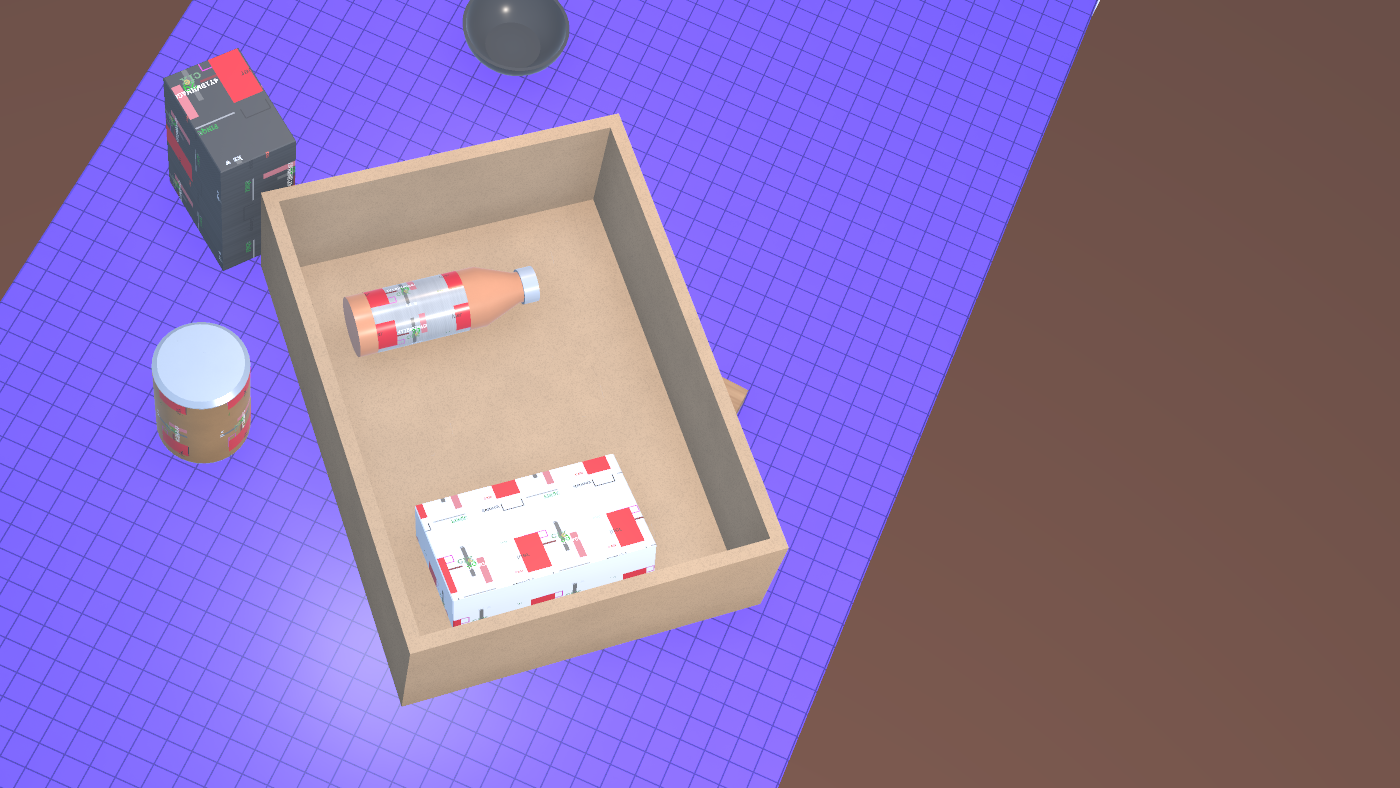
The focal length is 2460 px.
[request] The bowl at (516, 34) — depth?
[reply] 2.18 m
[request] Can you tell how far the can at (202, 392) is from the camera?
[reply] 1.87 m
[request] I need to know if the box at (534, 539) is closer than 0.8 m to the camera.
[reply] no
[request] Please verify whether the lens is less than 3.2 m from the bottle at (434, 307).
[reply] yes
